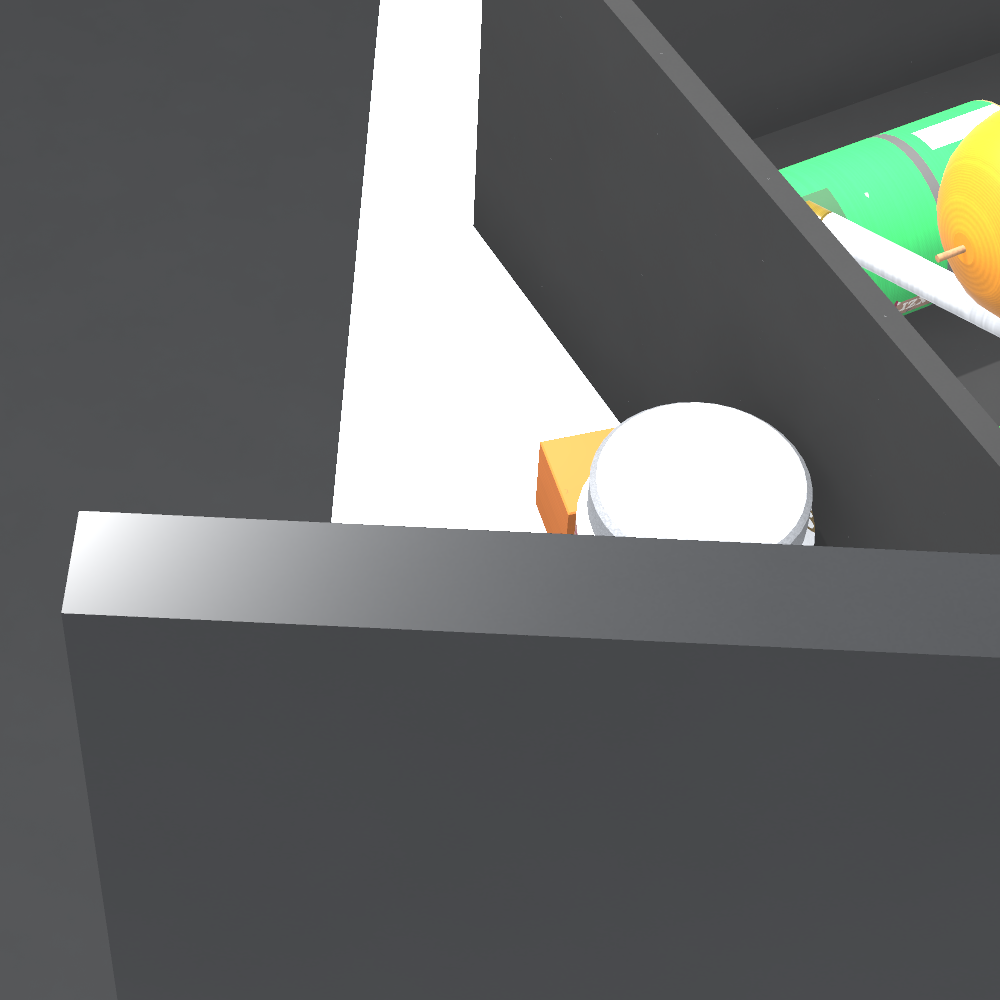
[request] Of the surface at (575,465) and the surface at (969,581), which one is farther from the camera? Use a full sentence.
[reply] Between the surface at (575,465) and the surface at (969,581), the one that lies farther from the camera is the surface at (575,465).
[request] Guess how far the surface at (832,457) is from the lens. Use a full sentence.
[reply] In this image, the depth of the surface at (832,457) is roughly 83.2 centimeters.
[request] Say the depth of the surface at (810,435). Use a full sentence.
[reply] The estimated depth of the surface at (810,435) from the camera is 84.1 centimeters.
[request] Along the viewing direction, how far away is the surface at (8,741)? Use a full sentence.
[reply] The picture puts the surface at (8,741) at a depth of 186.5 centimeters.
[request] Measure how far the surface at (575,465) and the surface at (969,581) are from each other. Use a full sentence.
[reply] Taking depth into account, the surface at (575,465) and the surface at (969,581) are 50.7 centimeters apart.
